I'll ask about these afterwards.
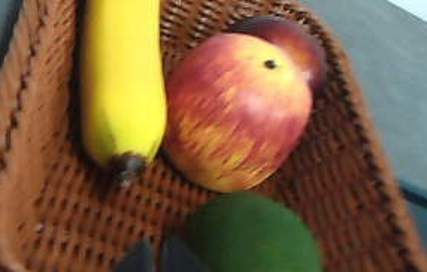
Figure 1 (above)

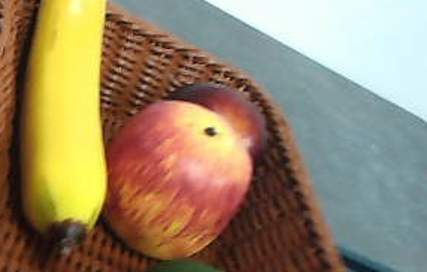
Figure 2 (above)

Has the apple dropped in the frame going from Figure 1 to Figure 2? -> yes
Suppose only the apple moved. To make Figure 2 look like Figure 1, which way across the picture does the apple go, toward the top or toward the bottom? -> toward the top
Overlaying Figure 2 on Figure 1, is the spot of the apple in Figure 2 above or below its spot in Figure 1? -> below
